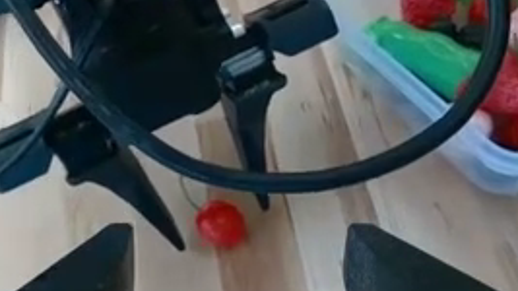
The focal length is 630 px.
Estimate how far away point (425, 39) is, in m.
0.345
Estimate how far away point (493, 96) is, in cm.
31.0
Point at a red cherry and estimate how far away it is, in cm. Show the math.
Location: (218, 220)
Endpoints: (204, 207), (239, 243)
Size in the image = sqrt((239 - 204)**2 + (243 - 207)**2) = 50 px
Actual size ~ 2.7 cm
Depth = focal length * actual size / size in the image = 630 * 2.7 / 50 = 34.0 cm
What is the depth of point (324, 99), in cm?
37.5
